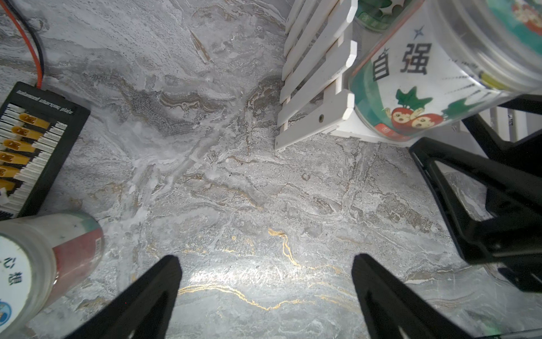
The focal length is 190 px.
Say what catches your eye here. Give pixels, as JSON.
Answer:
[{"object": "black charging plate", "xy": [37, 141]}]

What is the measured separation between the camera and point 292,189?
29.1 centimetres

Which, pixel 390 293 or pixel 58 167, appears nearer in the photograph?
pixel 390 293

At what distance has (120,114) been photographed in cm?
24.5

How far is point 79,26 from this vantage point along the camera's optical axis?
0.244m

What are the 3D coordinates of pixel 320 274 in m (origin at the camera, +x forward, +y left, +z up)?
(0.287, -0.081, -0.164)

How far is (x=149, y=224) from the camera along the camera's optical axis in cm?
24.0

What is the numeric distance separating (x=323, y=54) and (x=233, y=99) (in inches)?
5.89

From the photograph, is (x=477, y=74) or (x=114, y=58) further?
(x=114, y=58)

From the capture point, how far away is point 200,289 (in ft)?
0.811

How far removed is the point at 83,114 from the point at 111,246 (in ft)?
0.500

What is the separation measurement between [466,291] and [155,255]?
1.746 feet

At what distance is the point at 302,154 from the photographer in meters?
0.300

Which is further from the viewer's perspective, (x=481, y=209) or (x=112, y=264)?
(x=481, y=209)

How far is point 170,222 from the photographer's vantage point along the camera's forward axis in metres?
0.246

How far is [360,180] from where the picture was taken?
0.321m

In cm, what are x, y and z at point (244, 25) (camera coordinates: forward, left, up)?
(29.9, 3.6, 19.6)

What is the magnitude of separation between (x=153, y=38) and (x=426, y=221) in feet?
1.733
